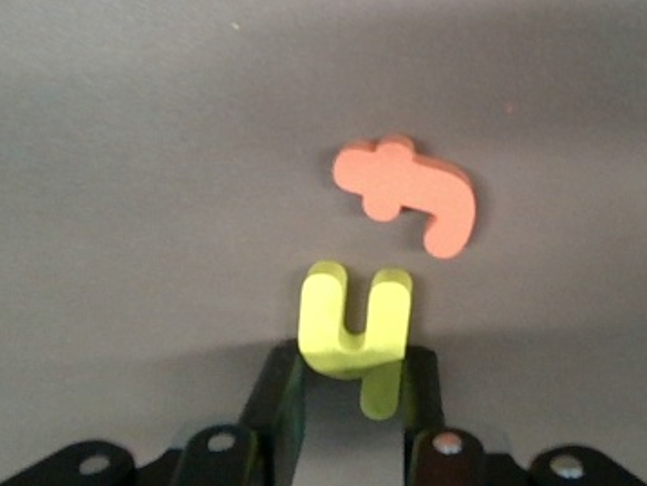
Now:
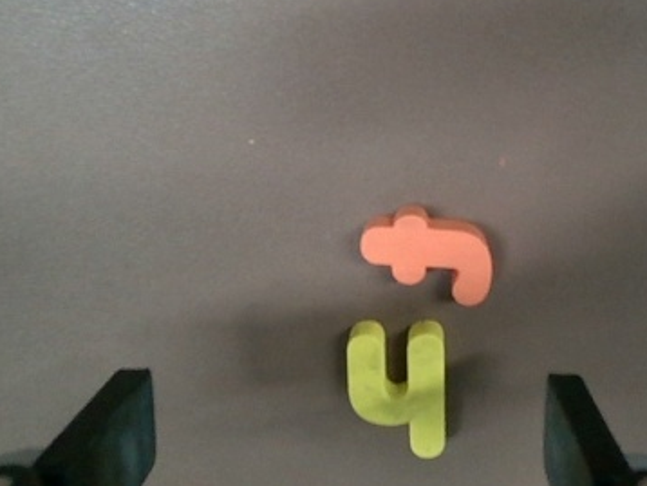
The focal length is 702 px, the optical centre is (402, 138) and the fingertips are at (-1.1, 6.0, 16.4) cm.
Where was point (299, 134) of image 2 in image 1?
[289, 28]
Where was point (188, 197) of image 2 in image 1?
[152, 75]
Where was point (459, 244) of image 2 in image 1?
[443, 187]
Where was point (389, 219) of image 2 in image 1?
[371, 144]
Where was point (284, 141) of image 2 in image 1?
[272, 34]
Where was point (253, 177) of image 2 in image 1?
[229, 67]
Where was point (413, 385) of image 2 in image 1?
[371, 338]
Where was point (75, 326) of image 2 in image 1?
out of view
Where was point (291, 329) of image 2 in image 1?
[243, 249]
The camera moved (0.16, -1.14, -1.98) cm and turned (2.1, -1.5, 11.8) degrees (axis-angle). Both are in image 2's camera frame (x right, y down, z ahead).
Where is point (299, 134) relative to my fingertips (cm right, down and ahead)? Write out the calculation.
In image 1: (289, 28)
Lens distortion: small
Corrected for the turn = (289, 28) rotated by (-2.1, 1.5, -11.8) degrees = (291, 78)
Shift in y = 78 − 134 = -56 px
Pixels from centre = 78 − 138 = -60 px
Depth = (focal length × move down − pixels from centre × move ahead) ÷ shift = (702 × (-1.14) − (-60) × (-1.98)) ÷ (-56) = (-800.28 − 118.8) ÷ (-56) = -919.08 ÷ (-56) = 16.4 cm
Right of the camera = (x − centre x) × depth ÷ focal length = (299 − 402) × 16.4 ÷ 702 = -2.4 cm
Down from the camera = (y − centre y) × depth ÷ focal length = (134 − 138) × 16.4 ÷ 702 = -0.1 cm
Offset = (right, down, depth) − fingertips = (-2.4, -0.1, 16.4) − (-1.1, 6.0, 16.4) = (-1.3, -6.1, 0.0) cm
Would closing now pinch that exact spot? no
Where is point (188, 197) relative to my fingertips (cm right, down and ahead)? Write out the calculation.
In image 1: (152, 75)
Lens distortion: small
Corrected for the turn = (152, 75) rotated by (-2.1, 1.5, -11.8) degrees = (168, 151)
Shift in y = 151 − 197 = -46 px
Pixels from centre = 151 − 138 = 13 px
Depth = (focal length × move down − pixels from centre × move ahead) ÷ shift = (702 × (-1.14) − 13 × (-1.98)) ÷ (-46) = (-800.28 − (-25.74)) ÷ (-46) = -774.54 ÷ (-46) = 16.8 cm
Right of the camera = (x − centre x) × depth ÷ focal length = (188 − 402) × 16.8 ÷ 702 = -5.1 cm
Down from the camera = (y − centre y) × depth ÷ focal length = (197 − 138) × 16.8 ÷ 702 = 1.4 cm
Offset = (right, down, depth) − fingertips = (-5.1, 1.4, 16.8) − (-1.1, 6.0, 16.4) = (-4.0, -4.6, 0.4) cm
Would closing now pinch that exact spot? no
